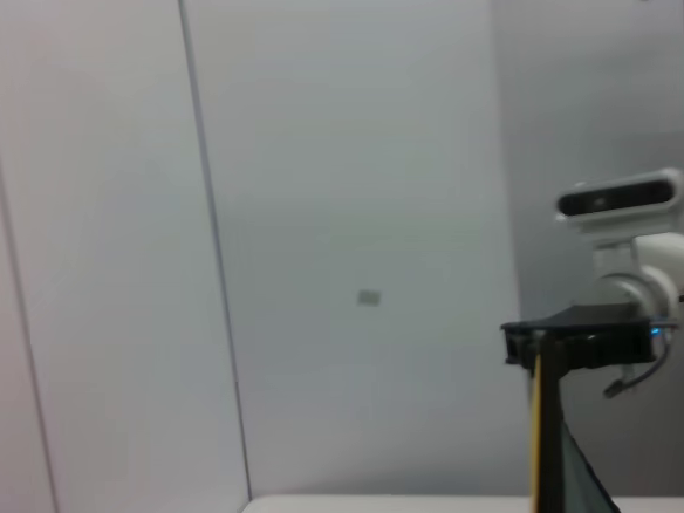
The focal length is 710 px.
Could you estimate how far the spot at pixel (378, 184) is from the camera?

90.3cm

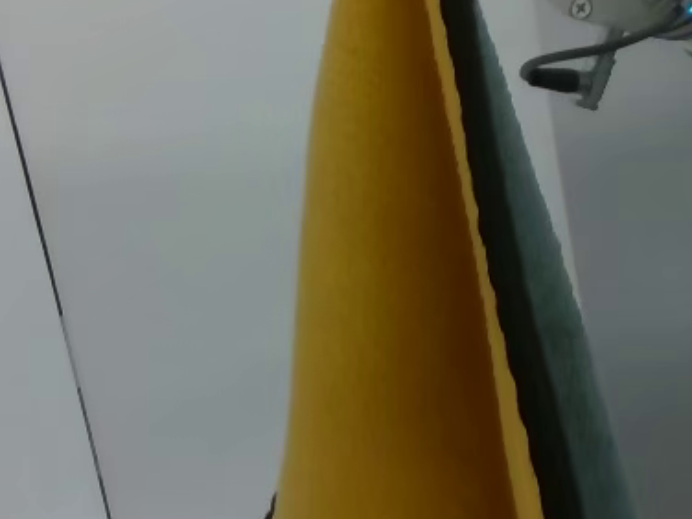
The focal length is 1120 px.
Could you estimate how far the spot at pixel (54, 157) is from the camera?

79.9cm

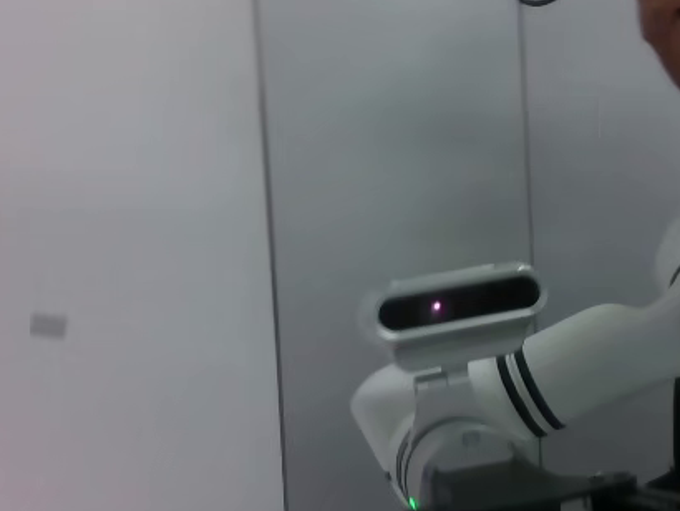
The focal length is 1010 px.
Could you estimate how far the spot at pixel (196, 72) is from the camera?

88.9cm

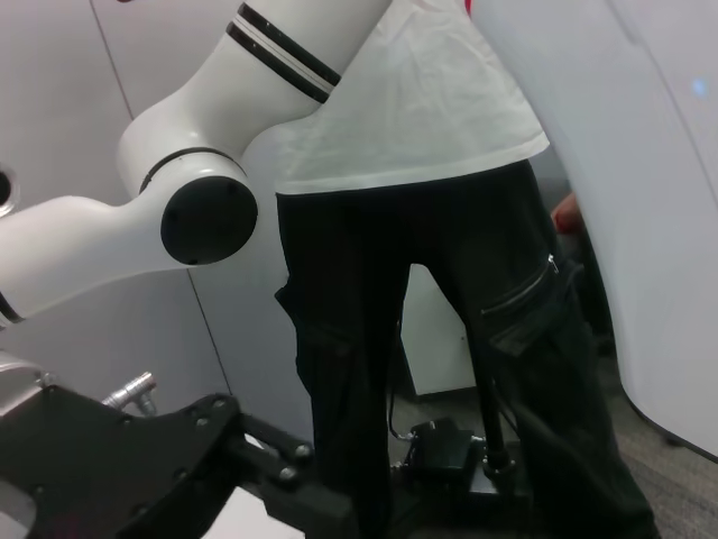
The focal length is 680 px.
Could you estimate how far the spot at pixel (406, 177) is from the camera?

93.0cm

